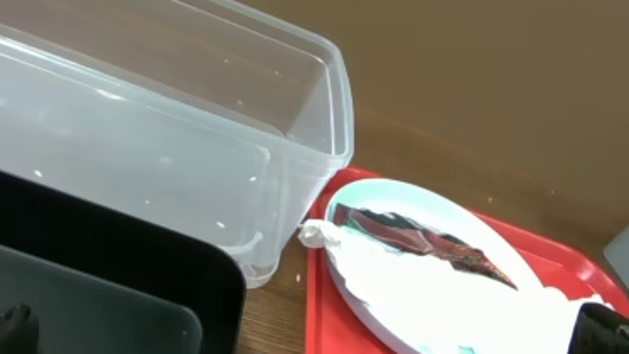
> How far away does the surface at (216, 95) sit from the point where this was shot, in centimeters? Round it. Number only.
46
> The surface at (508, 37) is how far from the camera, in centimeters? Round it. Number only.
59
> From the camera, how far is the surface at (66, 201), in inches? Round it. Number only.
11
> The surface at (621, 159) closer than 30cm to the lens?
no
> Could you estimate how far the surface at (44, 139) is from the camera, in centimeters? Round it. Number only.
28
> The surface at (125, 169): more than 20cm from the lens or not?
yes
